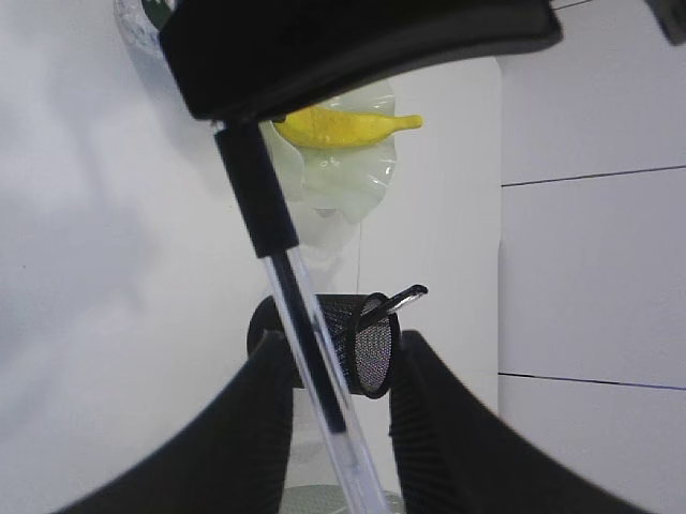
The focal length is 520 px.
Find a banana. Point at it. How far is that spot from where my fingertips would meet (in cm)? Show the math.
Where the fingertips would meet: pixel (340, 346), depth ≈ 12.1 cm
Banana: pixel (313, 127), depth ≈ 46.6 cm
Forward = object depth - fingertip depth = 46.6 - 12.1 = 34.5 cm
Right of the fingertips ≈ -2.7 cm
Down from the fingertips ≈ -12.2 cm
Straight-line distance = sqrt(forward^2 + right^2 + down^2) = sqrt(34.5^2 + (-2.7)^2 + (-12.2)^2) = 36.7 cm
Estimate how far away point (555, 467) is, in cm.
7.0
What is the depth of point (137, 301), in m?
0.35
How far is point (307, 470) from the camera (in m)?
0.50
